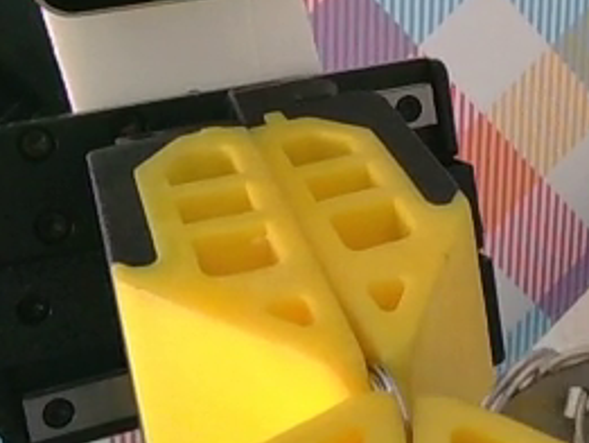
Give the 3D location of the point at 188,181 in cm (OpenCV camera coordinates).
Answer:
(-1.7, -0.7, 14.5)

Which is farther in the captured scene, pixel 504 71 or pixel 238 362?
pixel 504 71

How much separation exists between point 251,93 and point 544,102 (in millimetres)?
668

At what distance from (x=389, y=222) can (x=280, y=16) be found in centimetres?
6.2

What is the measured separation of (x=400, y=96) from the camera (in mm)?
189

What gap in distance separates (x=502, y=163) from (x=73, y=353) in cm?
66.5

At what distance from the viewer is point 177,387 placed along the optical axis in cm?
11.6

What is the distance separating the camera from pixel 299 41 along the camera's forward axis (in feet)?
0.578

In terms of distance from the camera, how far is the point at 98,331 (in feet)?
0.579

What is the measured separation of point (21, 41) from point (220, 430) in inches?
5.70

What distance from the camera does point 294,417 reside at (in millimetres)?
106

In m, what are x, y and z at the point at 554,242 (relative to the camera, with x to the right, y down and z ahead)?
(0.246, 0.020, 0.827)

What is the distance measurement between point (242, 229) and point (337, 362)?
31mm

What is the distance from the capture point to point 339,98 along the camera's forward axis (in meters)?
0.162

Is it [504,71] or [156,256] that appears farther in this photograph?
[504,71]

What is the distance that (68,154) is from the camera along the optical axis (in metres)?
0.165

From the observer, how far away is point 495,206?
2.650 ft

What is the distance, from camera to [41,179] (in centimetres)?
16.5

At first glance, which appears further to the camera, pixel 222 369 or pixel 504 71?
pixel 504 71

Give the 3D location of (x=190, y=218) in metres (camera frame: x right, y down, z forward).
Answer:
(-0.015, -0.001, 0.135)
